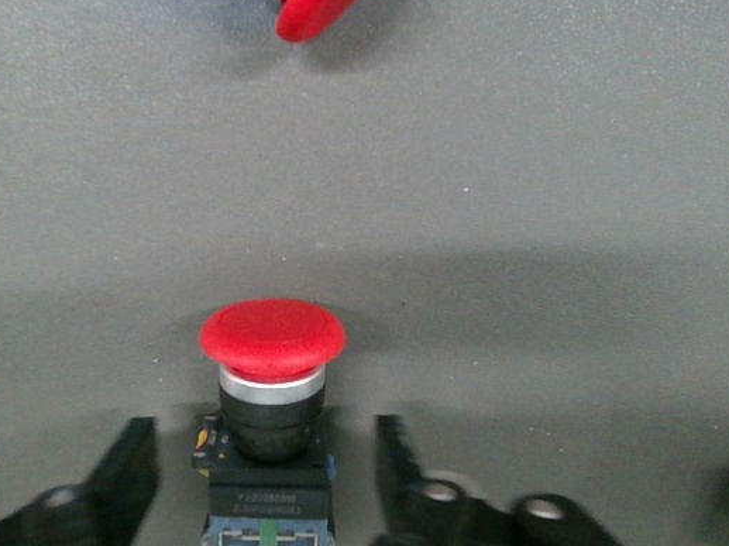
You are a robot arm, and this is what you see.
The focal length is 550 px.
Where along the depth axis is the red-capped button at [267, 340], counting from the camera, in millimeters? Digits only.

140

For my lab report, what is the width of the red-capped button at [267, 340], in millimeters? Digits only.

38

